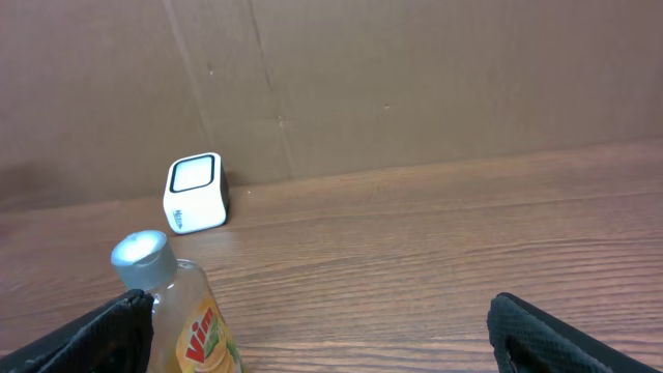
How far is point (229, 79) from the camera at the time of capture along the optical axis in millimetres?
587

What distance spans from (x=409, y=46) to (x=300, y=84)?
0.188 metres

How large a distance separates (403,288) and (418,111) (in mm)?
331

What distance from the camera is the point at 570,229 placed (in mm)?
383

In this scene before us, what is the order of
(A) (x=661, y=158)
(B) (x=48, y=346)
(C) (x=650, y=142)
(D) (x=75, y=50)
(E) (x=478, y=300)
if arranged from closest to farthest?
(B) (x=48, y=346)
(E) (x=478, y=300)
(A) (x=661, y=158)
(C) (x=650, y=142)
(D) (x=75, y=50)

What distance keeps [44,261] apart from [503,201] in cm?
70.8

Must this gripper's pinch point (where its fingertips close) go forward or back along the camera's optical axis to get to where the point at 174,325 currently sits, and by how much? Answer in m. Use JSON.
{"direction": "forward", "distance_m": 0.107}

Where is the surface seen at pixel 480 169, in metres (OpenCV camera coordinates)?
(0.253, -0.026, 0.558)

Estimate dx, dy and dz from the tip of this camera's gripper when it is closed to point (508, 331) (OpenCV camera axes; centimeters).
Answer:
(4.6, 0.3, -0.9)

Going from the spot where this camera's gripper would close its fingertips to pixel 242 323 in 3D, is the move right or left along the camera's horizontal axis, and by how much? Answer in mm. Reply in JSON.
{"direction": "left", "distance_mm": 88}

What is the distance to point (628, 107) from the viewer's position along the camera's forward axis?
525 mm

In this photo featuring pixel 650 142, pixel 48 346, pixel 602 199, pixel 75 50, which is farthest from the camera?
pixel 75 50

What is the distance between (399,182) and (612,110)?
14.02 inches

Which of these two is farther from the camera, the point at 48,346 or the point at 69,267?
the point at 69,267

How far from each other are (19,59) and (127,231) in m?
0.395

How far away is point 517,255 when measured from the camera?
0.362 m

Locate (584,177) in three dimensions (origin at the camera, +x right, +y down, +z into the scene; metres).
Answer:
(0.368, -0.011, 0.477)

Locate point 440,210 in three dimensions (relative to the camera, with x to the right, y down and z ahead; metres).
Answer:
(0.156, 0.036, 0.466)

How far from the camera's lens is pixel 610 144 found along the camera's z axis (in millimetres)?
553

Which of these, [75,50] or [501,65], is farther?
[75,50]

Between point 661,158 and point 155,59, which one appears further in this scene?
point 155,59

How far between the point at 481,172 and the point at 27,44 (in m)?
0.835

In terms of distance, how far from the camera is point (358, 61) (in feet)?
1.798

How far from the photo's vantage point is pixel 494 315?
0.303ft

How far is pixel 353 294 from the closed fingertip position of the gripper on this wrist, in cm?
27.0

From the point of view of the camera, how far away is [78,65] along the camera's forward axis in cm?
61.3

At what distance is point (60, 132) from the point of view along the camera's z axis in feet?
2.249
